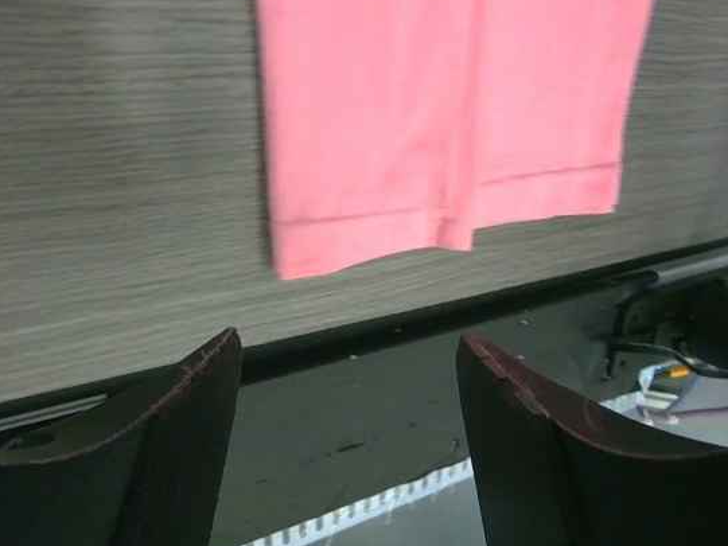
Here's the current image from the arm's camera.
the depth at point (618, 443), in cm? approx. 7.5 centimetres
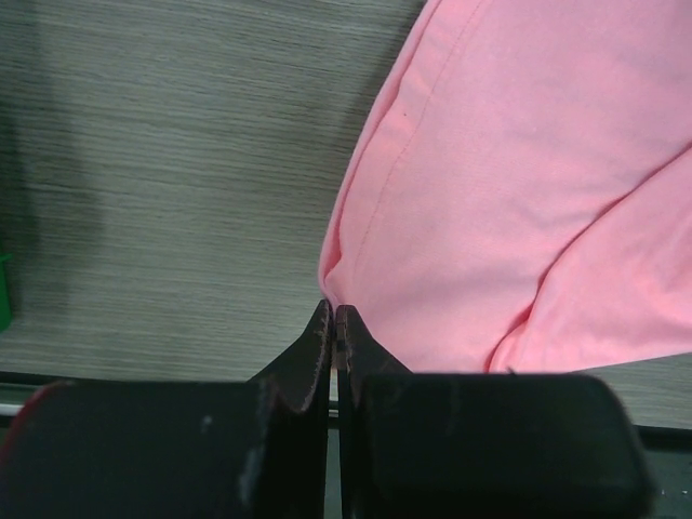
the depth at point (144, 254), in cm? approx. 24.5 centimetres
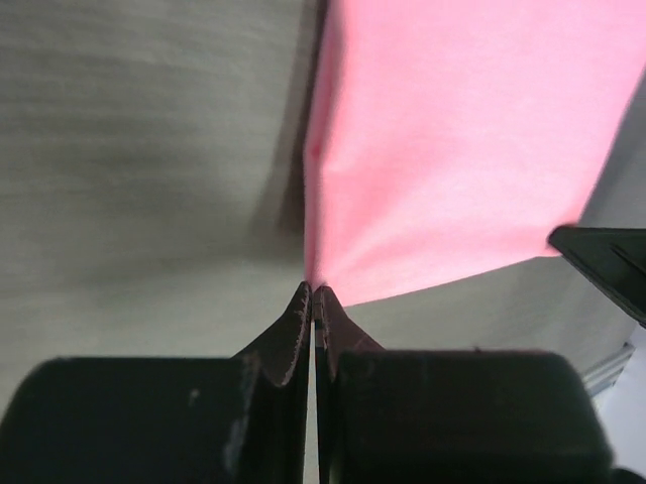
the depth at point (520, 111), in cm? approx. 19.4 centimetres
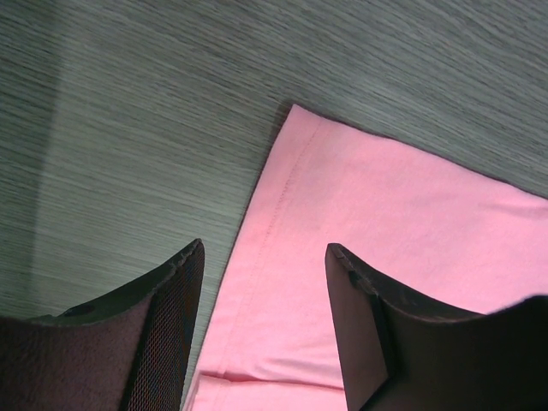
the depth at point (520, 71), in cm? approx. 18.3 centimetres
